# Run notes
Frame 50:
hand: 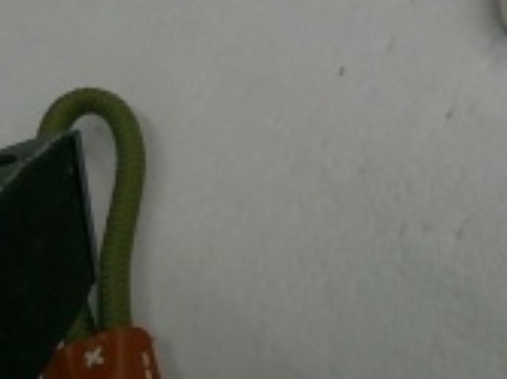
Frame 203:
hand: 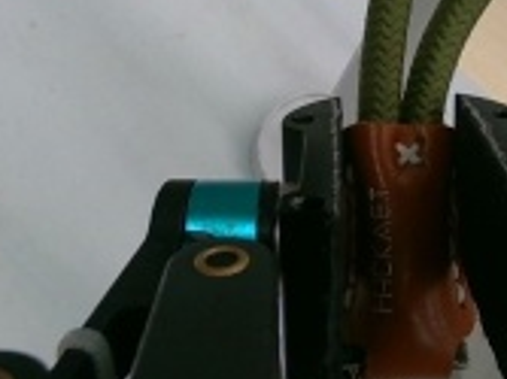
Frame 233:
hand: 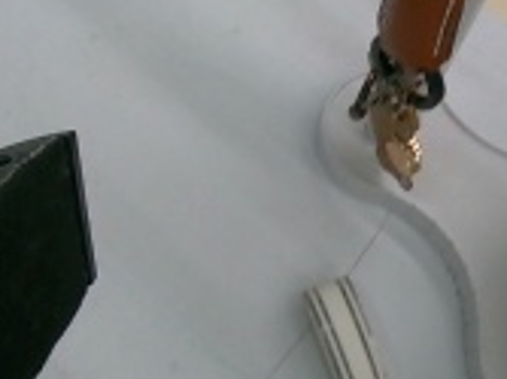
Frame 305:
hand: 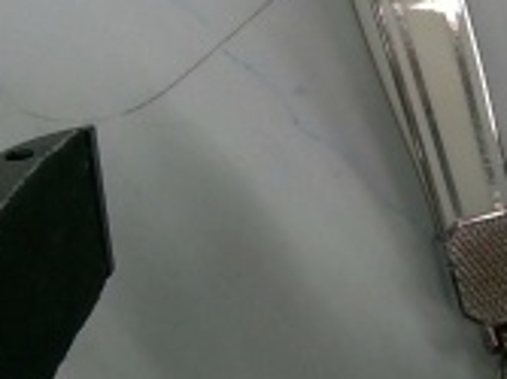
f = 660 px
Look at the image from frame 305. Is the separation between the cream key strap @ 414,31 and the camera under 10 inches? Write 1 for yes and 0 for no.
1
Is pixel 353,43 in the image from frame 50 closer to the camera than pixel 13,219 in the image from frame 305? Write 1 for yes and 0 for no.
0
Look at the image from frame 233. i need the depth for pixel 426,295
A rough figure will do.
about 10 inches
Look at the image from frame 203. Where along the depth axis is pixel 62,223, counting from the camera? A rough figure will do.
about 10 inches
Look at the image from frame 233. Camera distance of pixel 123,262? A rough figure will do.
about 10 inches
